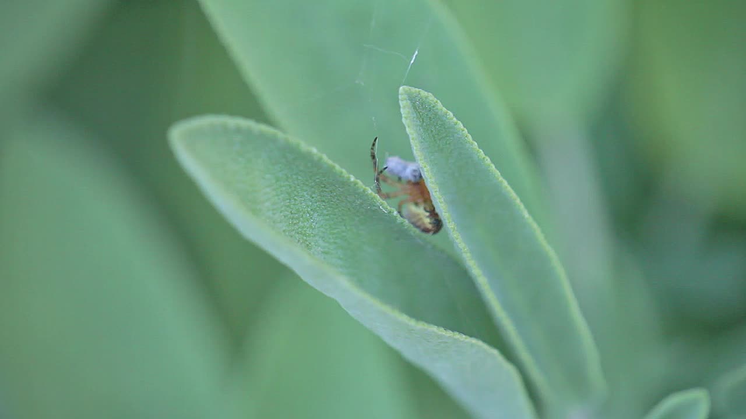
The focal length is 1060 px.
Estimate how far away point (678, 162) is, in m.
0.103
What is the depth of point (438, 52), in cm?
7.6
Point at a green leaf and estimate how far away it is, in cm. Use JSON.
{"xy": [504, 256], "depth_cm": 7.0}
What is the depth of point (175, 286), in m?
0.097
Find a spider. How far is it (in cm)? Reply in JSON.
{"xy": [409, 190], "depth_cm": 8.7}
